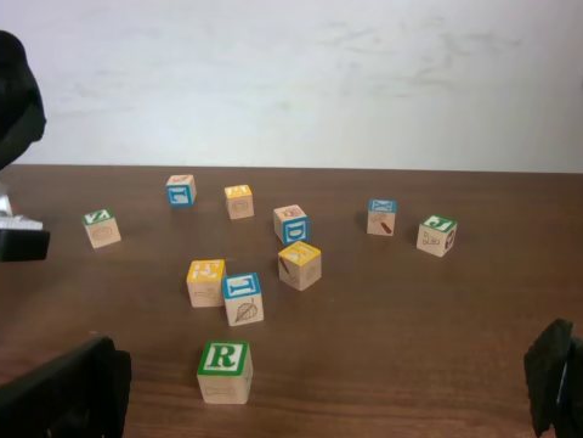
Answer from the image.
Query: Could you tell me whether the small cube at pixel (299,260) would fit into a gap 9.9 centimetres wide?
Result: Yep.
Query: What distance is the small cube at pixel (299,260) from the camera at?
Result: 36.2 centimetres.
